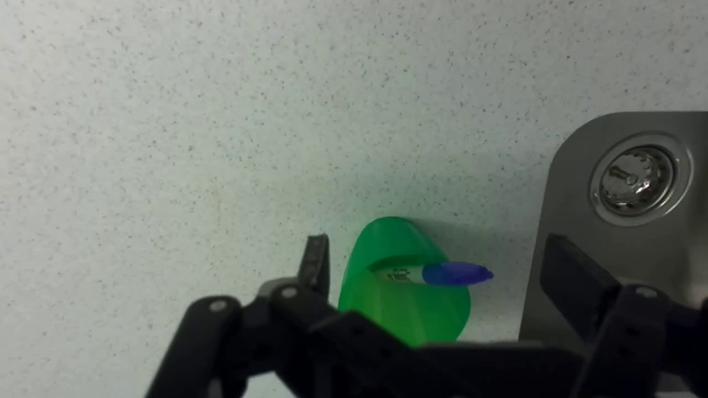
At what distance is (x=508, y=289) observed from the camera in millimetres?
332

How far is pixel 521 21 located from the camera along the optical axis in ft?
0.828

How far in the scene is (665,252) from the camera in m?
0.319

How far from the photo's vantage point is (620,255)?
0.319 meters

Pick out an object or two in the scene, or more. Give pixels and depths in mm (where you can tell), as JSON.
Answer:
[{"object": "cup", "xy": [406, 309]}, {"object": "marker", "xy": [456, 273], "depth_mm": 228}]

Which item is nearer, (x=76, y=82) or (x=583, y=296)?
(x=583, y=296)

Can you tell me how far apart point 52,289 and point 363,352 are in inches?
13.32

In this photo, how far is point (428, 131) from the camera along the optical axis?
0.279 m

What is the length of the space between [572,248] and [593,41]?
0.591 feet

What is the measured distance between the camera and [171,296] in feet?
1.069

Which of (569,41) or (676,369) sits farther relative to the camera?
(569,41)

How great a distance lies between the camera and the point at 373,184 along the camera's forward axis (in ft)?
0.964

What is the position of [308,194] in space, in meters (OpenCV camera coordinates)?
(-0.034, -0.005, 0.296)

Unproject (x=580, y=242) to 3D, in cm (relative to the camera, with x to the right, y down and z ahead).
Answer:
(17.4, 3.2, 31.4)

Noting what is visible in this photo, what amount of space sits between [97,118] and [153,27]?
0.074 metres

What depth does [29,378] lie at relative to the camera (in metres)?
0.354

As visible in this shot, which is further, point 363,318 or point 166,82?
point 166,82

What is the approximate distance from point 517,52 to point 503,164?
0.247ft
